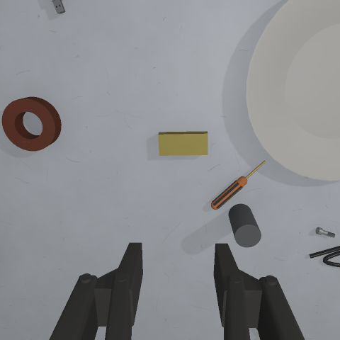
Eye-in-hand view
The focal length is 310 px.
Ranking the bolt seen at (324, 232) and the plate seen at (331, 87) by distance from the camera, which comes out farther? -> the bolt
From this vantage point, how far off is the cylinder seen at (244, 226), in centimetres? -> ~34.9cm
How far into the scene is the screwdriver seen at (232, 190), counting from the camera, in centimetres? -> ~38.1cm
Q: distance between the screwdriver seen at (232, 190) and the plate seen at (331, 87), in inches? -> ~6.4in
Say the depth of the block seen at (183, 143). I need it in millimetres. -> ~362mm
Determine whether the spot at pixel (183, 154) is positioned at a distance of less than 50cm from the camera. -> yes
